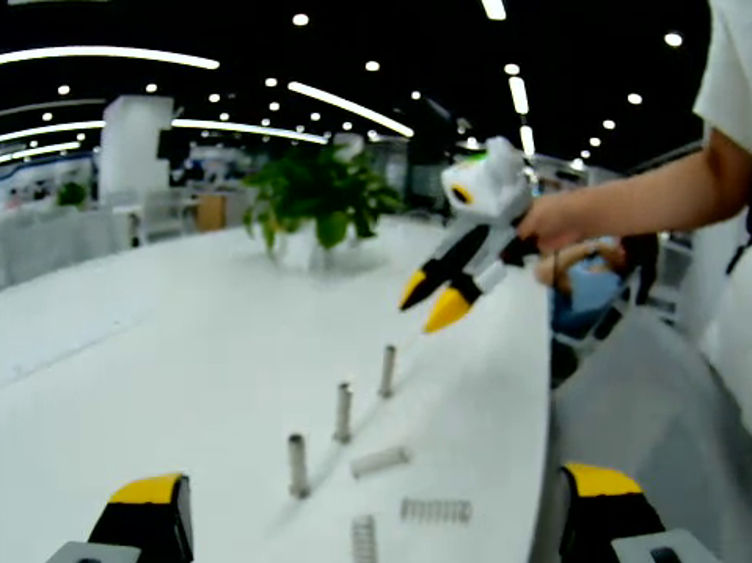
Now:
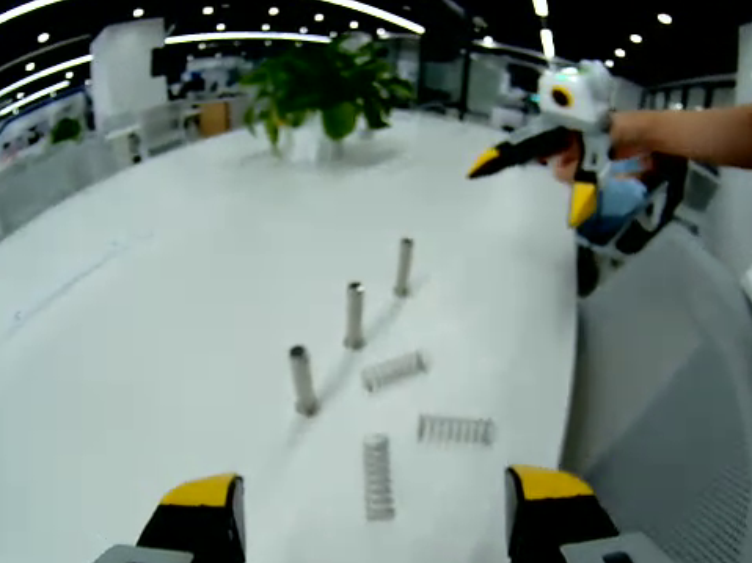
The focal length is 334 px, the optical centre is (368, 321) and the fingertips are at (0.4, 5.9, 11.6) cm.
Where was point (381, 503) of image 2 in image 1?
out of view
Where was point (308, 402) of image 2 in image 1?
[301, 485]
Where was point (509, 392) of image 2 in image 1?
[484, 478]
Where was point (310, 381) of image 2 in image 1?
[304, 467]
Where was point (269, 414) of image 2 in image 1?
[263, 495]
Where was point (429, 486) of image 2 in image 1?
[411, 560]
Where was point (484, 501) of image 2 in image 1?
out of view
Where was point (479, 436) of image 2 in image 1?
[457, 515]
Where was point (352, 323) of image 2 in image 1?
[341, 420]
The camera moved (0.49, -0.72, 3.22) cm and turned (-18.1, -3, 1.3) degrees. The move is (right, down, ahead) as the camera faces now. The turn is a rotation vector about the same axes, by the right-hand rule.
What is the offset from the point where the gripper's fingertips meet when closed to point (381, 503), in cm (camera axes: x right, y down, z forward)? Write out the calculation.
Match in image 1: out of view, so can't triangulate
Estimated depth ~ 17.6 cm
Right of the camera ~ 0.8 cm
Down from the camera ~ 10.7 cm
Offset = (right, down, depth) - fingertips = (0.8, 10.7, 17.6) - (0.4, 5.9, 11.6) = (0.4, 4.8, 6.0) cm
Would closing now pinch that exact spot? no
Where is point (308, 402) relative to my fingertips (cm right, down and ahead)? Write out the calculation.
Match in image 1: (301, 485)
Lens distortion: too large to triangulate
Estimated depth ~ 21.3 cm
Right of the camera ~ -4.0 cm
Down from the camera ~ 5.3 cm
Offset = (right, down, depth) - fingertips = (-4.0, 5.3, 21.3) - (0.4, 5.9, 11.6) = (-4.4, -0.6, 9.7) cm
Would closing now pinch that exact spot? no
